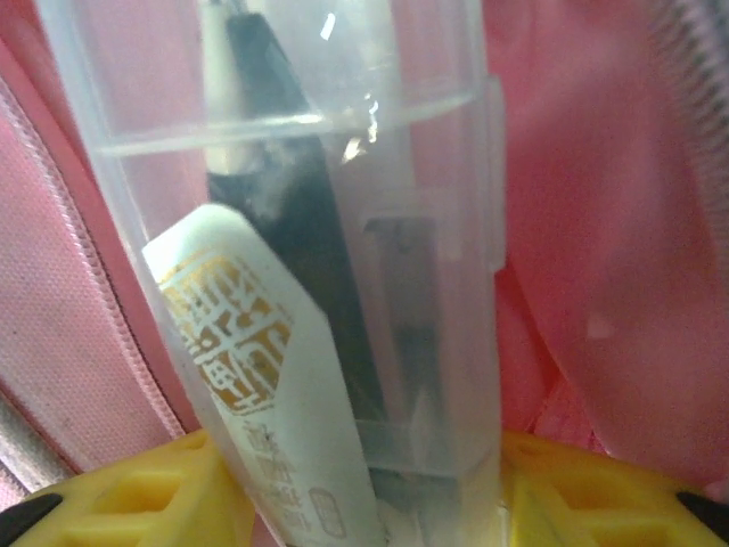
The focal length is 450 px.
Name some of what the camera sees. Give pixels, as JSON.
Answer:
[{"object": "clear plastic pencil case", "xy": [342, 251]}]

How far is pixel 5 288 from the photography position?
116 millimetres

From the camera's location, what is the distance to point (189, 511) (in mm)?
60

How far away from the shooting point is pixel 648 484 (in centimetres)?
6.6

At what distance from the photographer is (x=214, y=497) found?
0.218 ft

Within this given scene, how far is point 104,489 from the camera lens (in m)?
0.06

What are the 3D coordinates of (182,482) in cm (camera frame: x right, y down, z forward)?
(-2.8, 3.1, 6.8)

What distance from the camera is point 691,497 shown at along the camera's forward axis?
6.3 cm

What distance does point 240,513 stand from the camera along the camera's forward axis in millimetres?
76

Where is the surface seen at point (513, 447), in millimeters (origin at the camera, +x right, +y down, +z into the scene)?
(26, 30, 79)

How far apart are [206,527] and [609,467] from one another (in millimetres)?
62

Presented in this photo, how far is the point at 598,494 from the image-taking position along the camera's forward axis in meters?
0.07
